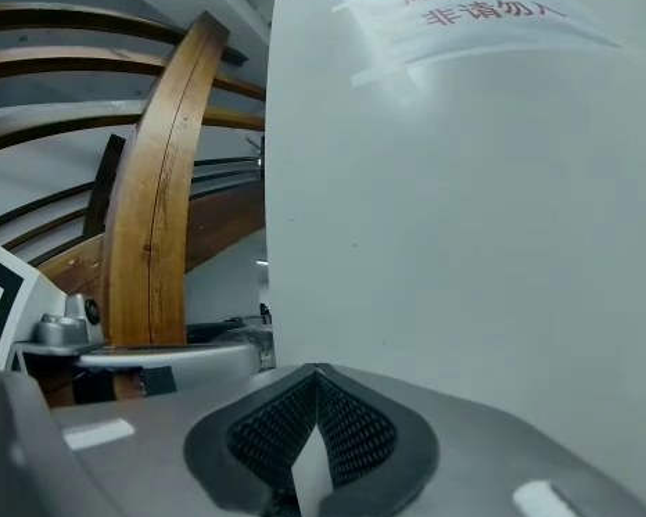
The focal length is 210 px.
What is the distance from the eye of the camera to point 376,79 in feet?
0.49

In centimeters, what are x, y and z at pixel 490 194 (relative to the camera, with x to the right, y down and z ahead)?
(9.8, -3.8, 10.1)

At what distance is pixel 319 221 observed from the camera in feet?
0.52

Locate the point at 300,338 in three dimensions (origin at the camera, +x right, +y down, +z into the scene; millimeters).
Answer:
(-18, 61, 153)

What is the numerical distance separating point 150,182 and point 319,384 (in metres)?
0.49

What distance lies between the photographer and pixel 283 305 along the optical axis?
0.17 meters

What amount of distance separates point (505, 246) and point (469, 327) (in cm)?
5.0

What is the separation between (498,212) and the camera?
0.322 feet

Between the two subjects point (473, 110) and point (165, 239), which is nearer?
point (473, 110)

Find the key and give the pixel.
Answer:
(304, 474)

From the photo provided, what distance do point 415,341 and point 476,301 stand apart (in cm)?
4.2

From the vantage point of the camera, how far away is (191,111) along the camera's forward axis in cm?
44.6

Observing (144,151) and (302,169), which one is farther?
(144,151)

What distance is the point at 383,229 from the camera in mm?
133

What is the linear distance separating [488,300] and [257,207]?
0.87m

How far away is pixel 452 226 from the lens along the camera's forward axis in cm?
11.1

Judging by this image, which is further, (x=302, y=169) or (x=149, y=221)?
(x=149, y=221)

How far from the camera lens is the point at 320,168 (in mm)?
165
